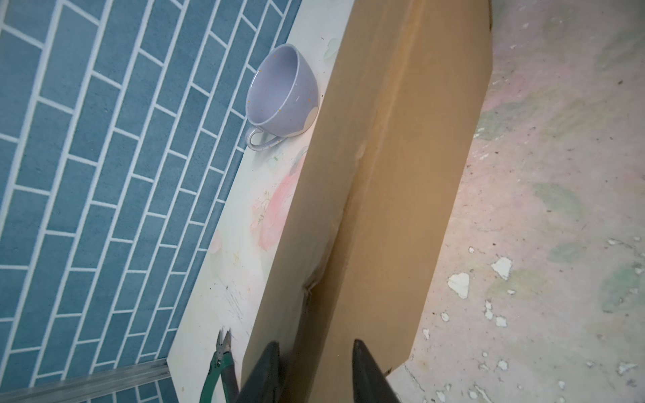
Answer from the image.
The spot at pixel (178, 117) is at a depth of 42.9 centimetres.
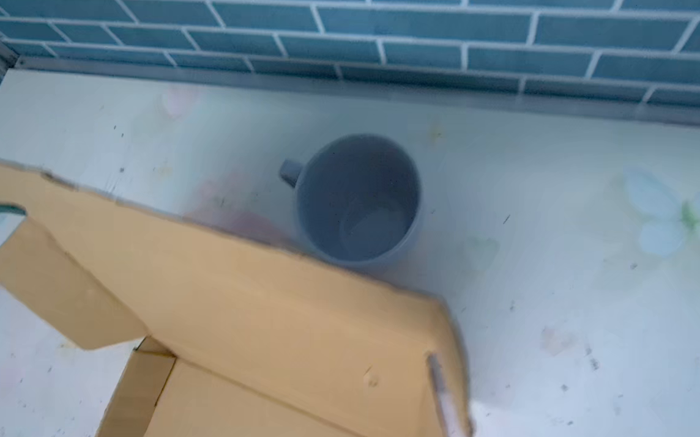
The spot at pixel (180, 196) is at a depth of 53.0 centimetres.
